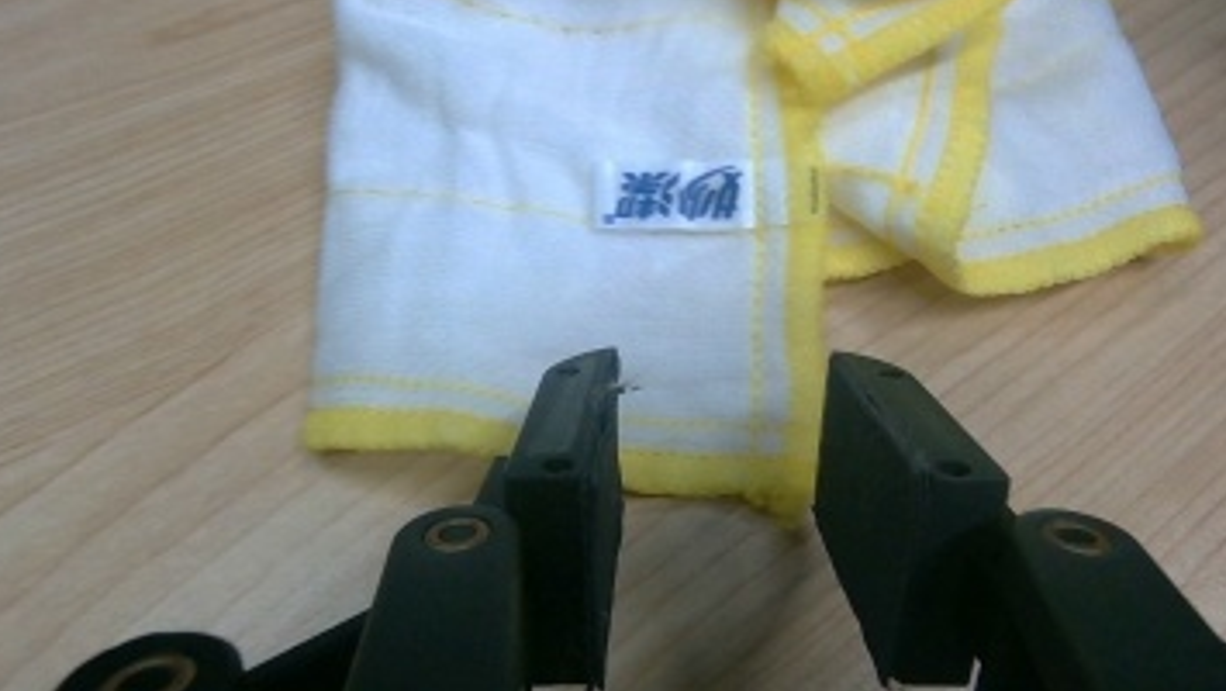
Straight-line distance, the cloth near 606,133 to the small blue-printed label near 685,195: 2.0 centimeters.
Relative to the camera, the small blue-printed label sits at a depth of 13.1 centimeters.
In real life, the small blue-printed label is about 2.6 centimeters long.
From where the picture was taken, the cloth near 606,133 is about 13.6 centimeters away.
